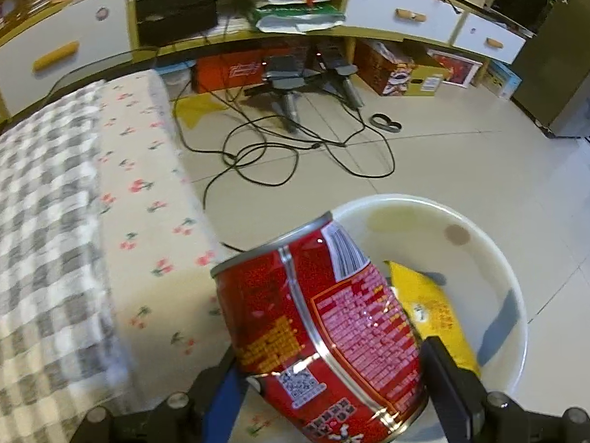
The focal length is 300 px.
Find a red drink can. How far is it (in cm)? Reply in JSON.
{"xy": [319, 335], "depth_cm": 8.4}
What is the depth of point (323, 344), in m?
0.08
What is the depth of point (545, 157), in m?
1.00
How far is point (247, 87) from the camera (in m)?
0.71
